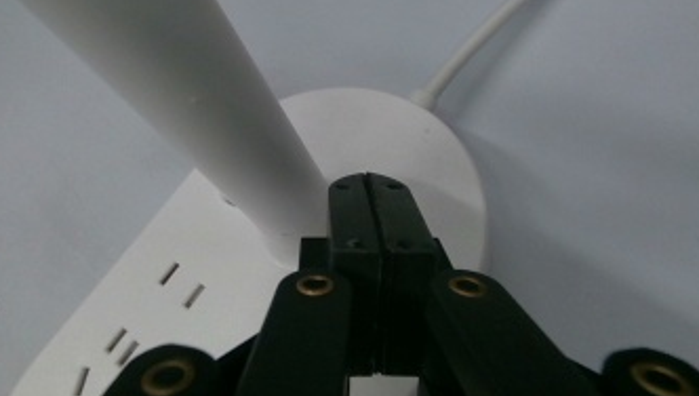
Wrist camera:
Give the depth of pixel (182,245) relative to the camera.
about 14.2cm

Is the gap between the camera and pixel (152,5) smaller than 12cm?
yep

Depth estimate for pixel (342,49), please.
about 20.6cm

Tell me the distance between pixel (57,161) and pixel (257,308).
about 16.3cm

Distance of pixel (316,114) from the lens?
about 15.2cm

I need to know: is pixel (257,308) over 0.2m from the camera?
nope

